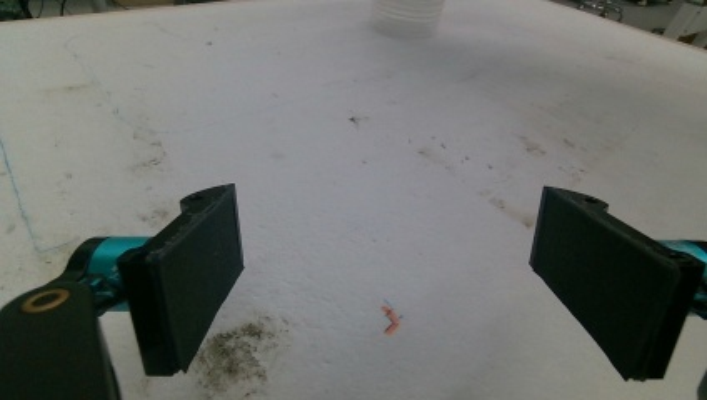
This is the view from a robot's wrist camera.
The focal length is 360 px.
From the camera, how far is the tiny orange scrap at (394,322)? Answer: 13.3 cm
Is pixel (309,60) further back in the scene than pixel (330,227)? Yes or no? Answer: yes
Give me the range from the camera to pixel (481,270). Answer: 15.6 cm
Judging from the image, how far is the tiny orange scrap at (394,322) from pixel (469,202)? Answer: 8.5 cm
